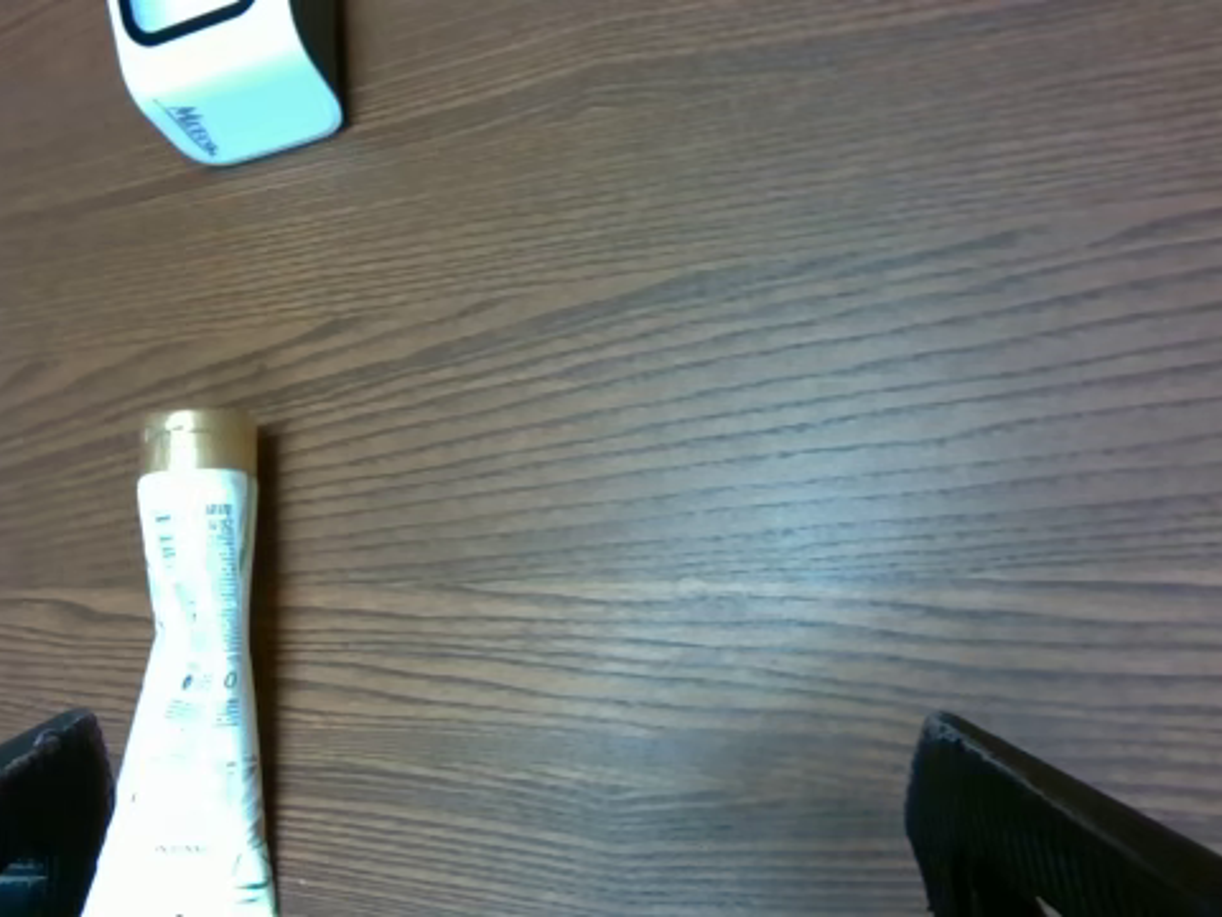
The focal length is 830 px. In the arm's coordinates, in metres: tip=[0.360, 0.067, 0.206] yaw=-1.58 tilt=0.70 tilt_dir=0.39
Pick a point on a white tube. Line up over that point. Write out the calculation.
White tube: at (187, 849)
Spot straight below the gripper: (694, 672)
Offset right in the image ≈ -0.186 m
Offset up in the image ≈ -0.068 m
Image right, in the arm's axes = (cos(yaw), sin(yaw)) = (cos(-1.58), sin(-1.58)) = (-0.009, -1.000)
Image up, in the arm's axes = (-sin(yaw), cos(yaw)) = (1.000, -0.009)
Move = offset right × image right + offset up × image up = -0.186 × (-0.009, -1.000) + (-0.068) × (1.000, -0.009) = (-0.066, 0.187) m
Target = tip + move = (0.360, 0.067) + (-0.066, 0.187) = (0.294, 0.254) m
Length of the move = √((-0.066)² + 0.187²) = 0.198 m
Lined up to begin with (within 0.02 m)? 0.198 ≥ 0.02, so no
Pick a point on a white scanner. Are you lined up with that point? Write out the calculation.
White scanner: at (225, 62)
Spot straight below the gripper: (694, 672)
Offset right in the image ≈ -0.181 m
Offset up in the image ≈ 0.252 m
Image right, in the arm's axes = (cos(yaw), sin(yaw)) = (cos(-1.58), sin(-1.58)) = (-0.009, -1.000)
Image up, in the arm's axes = (-sin(yaw), cos(yaw)) = (1.000, -0.009)
Move = offset right × image right + offset up × image up = -0.181 × (-0.009, -1.000) + 0.252 × (1.000, -0.009) = (0.254, 0.179) m
Target = tip + move = (0.360, 0.067) + (0.254, 0.179) = (0.614, 0.246) m
Length of the move = √(0.254² + 0.179²) = 0.311 m
Lined up (within 0.02 m)? 0.311 ≥ 0.02, so no
